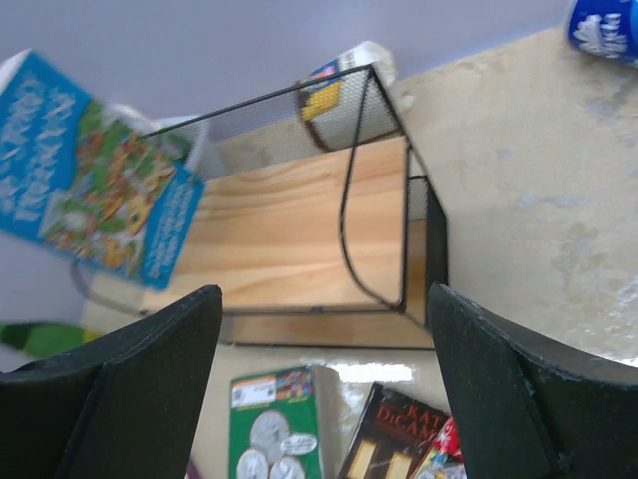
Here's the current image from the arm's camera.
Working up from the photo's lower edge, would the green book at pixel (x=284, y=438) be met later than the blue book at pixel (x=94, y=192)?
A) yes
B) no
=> B) no
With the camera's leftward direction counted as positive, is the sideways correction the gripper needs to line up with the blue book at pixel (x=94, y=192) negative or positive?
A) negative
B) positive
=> B) positive
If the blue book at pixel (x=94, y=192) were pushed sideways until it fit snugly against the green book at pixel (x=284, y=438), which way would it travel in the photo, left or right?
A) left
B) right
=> B) right
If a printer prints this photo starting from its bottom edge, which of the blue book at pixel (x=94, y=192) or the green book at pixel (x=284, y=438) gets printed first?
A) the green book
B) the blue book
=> A) the green book
